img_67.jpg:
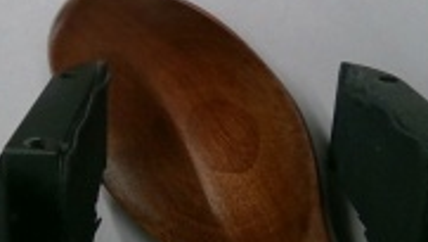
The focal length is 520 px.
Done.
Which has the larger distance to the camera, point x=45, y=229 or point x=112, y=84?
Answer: Point x=112, y=84.
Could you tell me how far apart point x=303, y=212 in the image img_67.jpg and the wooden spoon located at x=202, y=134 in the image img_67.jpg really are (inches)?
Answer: 0.9 inches.
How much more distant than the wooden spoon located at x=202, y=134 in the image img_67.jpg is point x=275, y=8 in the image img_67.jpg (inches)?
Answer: 1.4 inches.
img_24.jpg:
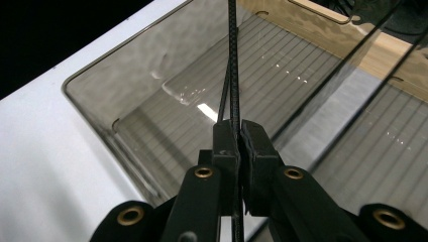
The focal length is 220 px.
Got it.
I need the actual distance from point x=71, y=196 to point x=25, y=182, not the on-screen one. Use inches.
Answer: 2.3 inches.
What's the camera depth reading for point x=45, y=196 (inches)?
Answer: 8.5 inches.
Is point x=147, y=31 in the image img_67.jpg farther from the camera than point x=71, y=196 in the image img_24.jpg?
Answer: Nope.
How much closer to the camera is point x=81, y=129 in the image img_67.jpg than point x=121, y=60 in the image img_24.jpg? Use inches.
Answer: 5.2 inches.
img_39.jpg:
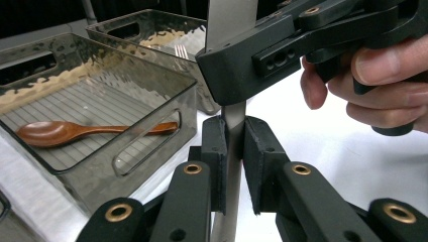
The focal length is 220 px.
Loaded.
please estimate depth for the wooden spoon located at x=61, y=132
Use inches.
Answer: 10.1 inches.
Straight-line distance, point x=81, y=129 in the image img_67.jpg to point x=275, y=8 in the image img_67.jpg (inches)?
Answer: 2.7 inches.
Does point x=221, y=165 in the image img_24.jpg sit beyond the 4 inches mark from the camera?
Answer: Nope.
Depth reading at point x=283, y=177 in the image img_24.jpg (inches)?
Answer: 2.6 inches.
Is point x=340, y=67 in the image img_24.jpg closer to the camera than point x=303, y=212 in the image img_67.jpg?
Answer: Nope.
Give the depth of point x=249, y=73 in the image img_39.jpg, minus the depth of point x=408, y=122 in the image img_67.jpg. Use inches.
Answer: 1.3 inches.
